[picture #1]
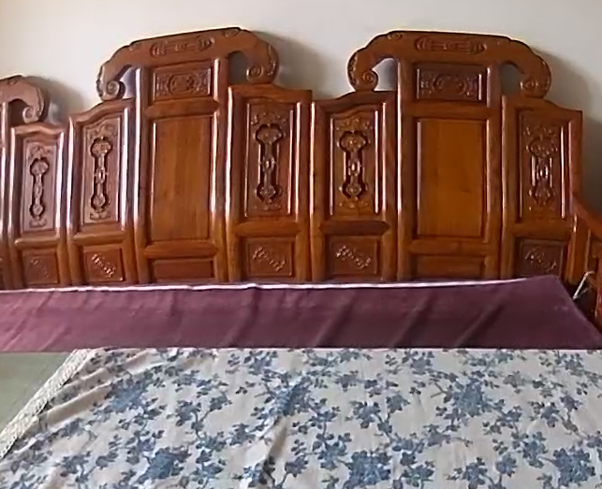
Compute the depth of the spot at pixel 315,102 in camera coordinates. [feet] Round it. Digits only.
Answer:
5
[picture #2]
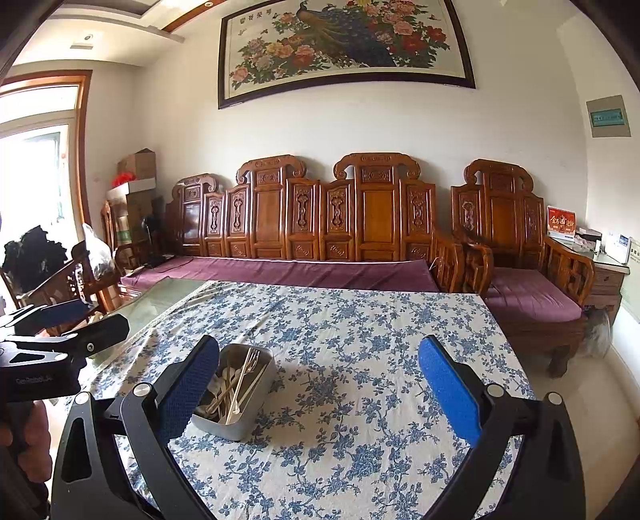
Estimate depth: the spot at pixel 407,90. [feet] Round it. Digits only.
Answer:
4
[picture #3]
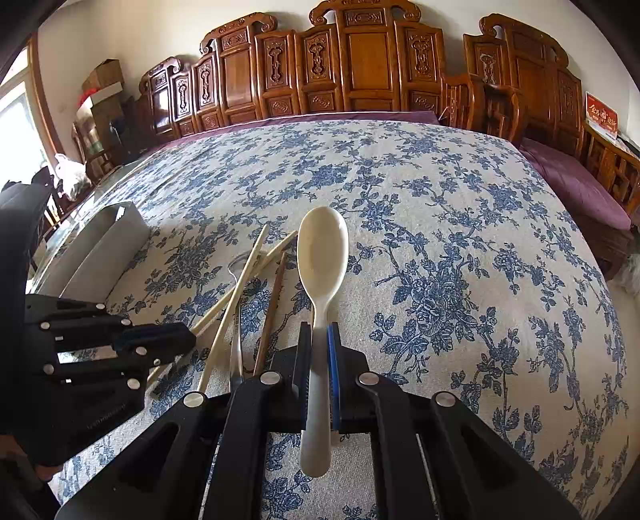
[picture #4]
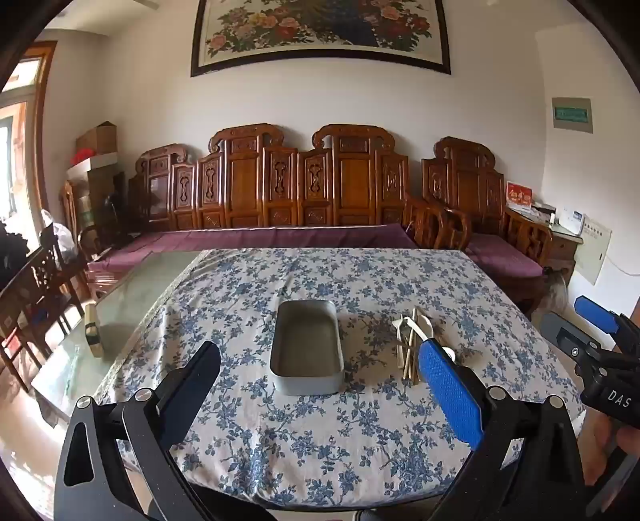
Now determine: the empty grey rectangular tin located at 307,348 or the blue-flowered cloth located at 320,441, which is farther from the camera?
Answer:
empty grey rectangular tin
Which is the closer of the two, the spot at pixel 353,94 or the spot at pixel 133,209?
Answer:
spot at pixel 353,94
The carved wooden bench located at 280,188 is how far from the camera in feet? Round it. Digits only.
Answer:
5
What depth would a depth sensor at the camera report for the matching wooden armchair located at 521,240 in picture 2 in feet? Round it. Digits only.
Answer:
4
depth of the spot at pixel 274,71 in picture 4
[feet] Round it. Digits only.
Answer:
4
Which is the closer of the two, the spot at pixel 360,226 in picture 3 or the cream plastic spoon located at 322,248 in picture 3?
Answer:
cream plastic spoon located at 322,248 in picture 3
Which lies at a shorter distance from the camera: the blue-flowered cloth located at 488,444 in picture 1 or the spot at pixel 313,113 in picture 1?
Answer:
blue-flowered cloth located at 488,444 in picture 1
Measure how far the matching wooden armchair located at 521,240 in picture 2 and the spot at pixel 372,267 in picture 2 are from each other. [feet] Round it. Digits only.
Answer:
3
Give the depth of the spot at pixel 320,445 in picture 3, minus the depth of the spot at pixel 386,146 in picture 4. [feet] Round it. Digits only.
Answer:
-4
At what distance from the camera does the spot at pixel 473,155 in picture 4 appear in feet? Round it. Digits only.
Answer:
4
